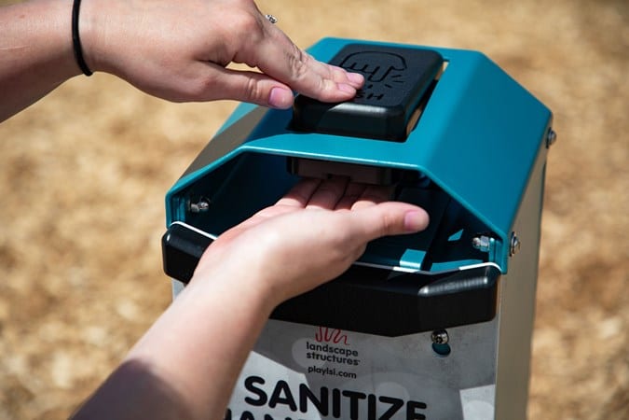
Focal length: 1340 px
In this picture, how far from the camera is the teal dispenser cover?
38.0 inches
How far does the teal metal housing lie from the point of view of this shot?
38.2 inches
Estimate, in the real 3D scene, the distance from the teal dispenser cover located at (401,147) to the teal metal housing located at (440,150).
1.1 inches
